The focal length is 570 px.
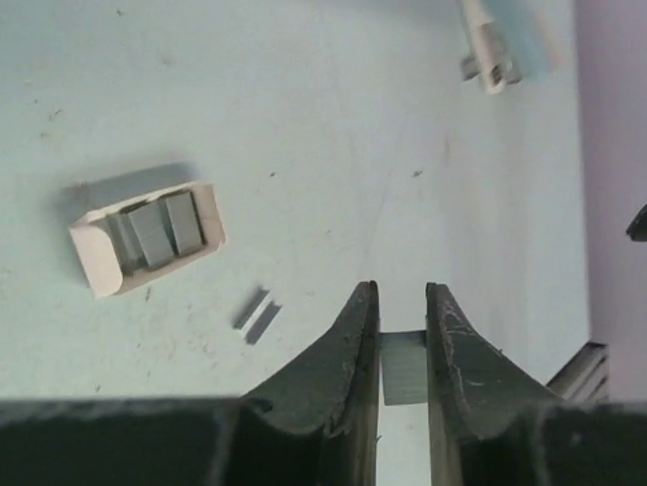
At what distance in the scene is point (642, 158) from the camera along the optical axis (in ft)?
2.19

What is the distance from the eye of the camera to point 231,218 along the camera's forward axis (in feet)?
0.96

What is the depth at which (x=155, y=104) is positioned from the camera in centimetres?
26.3

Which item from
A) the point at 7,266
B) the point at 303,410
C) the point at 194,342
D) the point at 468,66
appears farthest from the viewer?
the point at 468,66

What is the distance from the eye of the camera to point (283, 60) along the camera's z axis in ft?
1.03

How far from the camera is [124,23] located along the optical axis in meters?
0.25

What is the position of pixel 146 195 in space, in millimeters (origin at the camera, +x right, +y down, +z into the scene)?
(-73, -20, 254)

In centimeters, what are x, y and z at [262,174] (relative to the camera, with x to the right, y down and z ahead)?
(-3.1, -3.6, 30.7)

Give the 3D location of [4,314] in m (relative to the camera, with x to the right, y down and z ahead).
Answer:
(-0.112, 0.025, 0.224)

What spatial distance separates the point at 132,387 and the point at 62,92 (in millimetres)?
123

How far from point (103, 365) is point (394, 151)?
226 millimetres

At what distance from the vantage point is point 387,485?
39.6 cm

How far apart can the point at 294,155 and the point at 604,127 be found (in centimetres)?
53.6

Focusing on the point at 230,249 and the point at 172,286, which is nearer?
the point at 172,286

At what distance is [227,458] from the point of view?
3.5 cm

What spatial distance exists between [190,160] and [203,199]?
20mm

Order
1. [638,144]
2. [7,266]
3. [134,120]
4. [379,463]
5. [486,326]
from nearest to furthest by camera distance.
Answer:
[7,266], [134,120], [379,463], [486,326], [638,144]

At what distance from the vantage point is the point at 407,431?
16.14 inches

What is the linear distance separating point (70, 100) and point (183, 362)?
0.400 ft

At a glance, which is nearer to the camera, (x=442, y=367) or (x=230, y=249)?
(x=442, y=367)

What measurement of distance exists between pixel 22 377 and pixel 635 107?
69.4 cm

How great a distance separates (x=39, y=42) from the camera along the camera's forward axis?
0.749 ft

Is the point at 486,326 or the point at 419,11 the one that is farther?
the point at 486,326
